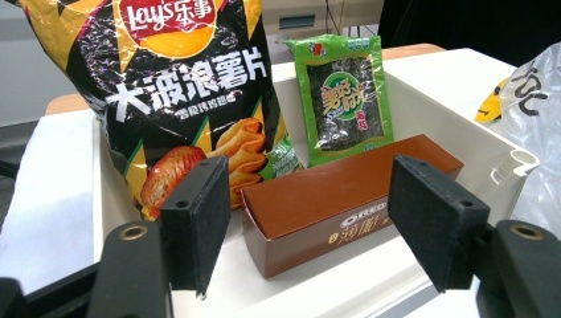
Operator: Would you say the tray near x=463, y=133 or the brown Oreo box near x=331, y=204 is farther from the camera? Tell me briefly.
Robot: Probably the tray.
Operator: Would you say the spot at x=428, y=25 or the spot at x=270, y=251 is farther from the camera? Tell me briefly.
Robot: Probably the spot at x=428, y=25.
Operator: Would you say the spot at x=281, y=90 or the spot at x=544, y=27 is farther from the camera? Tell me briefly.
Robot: Probably the spot at x=544, y=27.
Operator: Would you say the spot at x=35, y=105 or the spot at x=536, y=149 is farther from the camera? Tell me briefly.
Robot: Probably the spot at x=35, y=105.
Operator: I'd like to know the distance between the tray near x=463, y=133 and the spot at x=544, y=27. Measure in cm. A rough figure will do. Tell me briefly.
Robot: roughly 130 cm
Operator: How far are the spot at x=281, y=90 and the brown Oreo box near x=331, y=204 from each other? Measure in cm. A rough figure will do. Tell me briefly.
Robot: Around 14 cm, point to point.
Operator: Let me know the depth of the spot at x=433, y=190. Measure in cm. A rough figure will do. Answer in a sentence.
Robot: The camera is 8 cm from the spot at x=433, y=190.
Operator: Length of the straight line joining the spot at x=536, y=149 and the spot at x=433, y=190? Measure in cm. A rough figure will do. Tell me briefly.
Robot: 27 cm or so.
